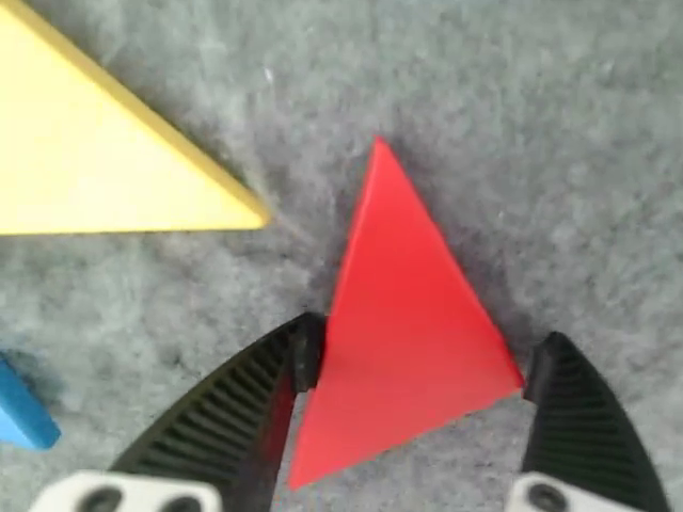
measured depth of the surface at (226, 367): 10 cm
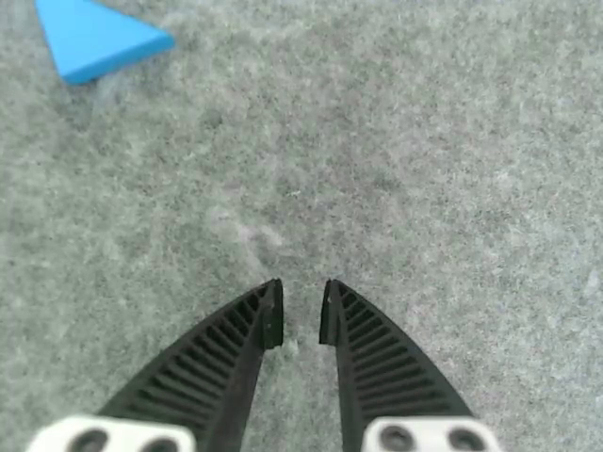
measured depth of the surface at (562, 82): 19 cm
